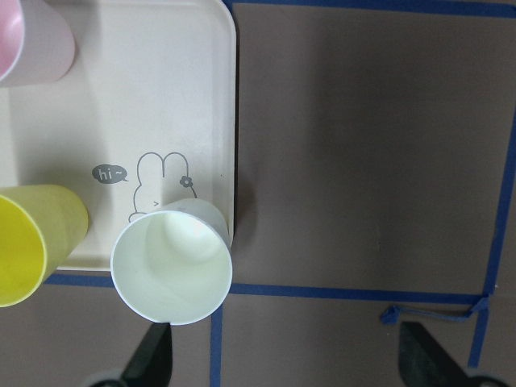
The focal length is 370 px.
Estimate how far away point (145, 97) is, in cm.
29.5
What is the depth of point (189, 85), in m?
0.293
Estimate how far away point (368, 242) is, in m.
0.322
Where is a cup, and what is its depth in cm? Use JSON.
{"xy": [171, 257], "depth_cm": 31.7}
